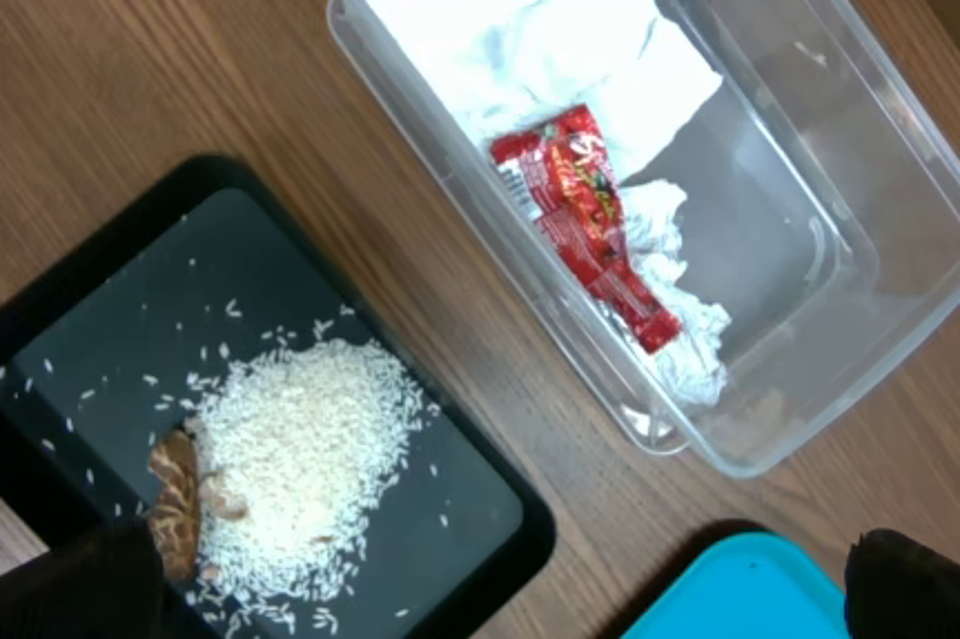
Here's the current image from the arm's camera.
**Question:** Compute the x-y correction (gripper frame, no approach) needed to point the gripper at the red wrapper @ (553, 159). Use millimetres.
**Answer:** The gripper should go 23 millimetres to the right and 27 millimetres down.

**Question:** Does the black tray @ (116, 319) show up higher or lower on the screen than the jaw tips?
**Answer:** The black tray @ (116, 319) is higher in the image.

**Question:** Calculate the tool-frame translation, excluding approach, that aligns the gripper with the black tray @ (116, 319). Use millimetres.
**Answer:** The sideways and vertical offset from the gripper's axis to the black tray @ (116, 319) is 205 millimetres to the left and 100 millimetres down.

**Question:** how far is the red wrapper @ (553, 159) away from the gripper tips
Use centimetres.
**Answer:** Looks like 30.6 centimetres.

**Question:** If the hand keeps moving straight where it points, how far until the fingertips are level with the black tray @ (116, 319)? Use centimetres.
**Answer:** 26.3 centimetres forward.

